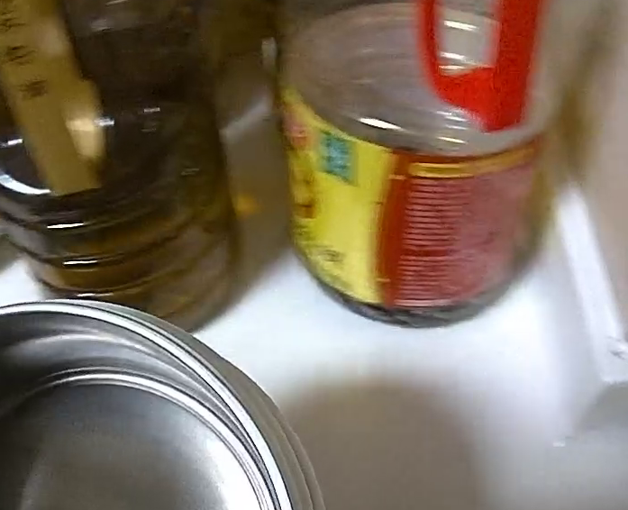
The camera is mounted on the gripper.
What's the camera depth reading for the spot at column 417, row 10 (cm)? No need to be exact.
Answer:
about 22 centimetres
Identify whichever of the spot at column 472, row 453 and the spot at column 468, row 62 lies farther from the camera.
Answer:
the spot at column 472, row 453
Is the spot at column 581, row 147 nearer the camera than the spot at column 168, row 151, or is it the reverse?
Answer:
the spot at column 168, row 151
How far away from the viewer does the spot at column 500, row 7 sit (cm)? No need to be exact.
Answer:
about 20 centimetres
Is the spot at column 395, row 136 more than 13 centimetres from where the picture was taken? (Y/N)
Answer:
Y
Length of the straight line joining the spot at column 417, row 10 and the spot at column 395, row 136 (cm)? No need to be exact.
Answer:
about 5 centimetres
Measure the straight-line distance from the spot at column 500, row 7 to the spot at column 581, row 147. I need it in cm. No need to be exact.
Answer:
about 12 centimetres
